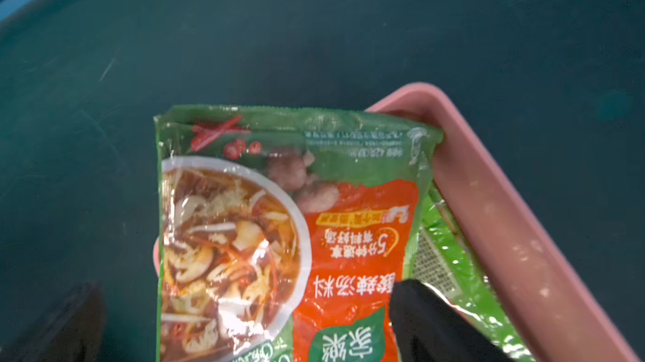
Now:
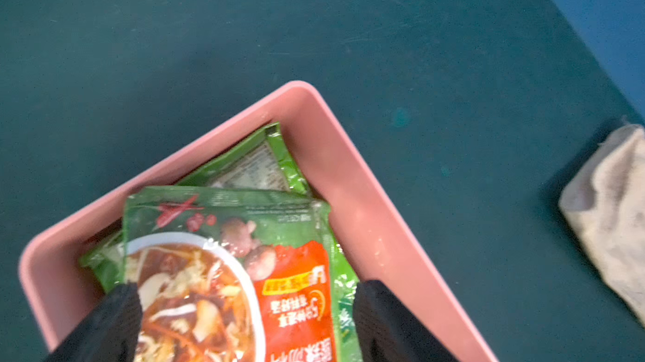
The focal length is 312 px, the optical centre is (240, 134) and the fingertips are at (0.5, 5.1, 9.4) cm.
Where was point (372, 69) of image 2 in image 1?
[562, 36]
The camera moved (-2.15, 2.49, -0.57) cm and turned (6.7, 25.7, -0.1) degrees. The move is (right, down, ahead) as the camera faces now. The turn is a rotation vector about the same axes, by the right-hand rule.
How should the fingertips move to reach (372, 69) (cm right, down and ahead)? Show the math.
In image 1: (562, 36)
Lens distortion: small
With the camera's turn undone = (562, 36) rotated by (-6.7, -25.7, 0.1) degrees = (351, 95)
Parallax in y = 95 − 69 = 26 px
Pixels from centre = 95 − 134 = -39 px
Depth = (focal length × move down − pixels from centre × move ahead) ÷ parallax = (312 × 2.49 − (-39) × (-0.57)) ÷ 26 = (776.88 − 22.23) ÷ 26 = 754.65 ÷ 26 = 29.0 cm
Right of the camera ≈ 12.3 cm
Down from the camera ≈ -5.7 cm
Offset = (right, down, depth) − fingertips = (12.3, -5.7, 29.0) − (0.5, 5.1, 9.4) = (11.8, -10.8, 19.6) cm
Between the fingers? no
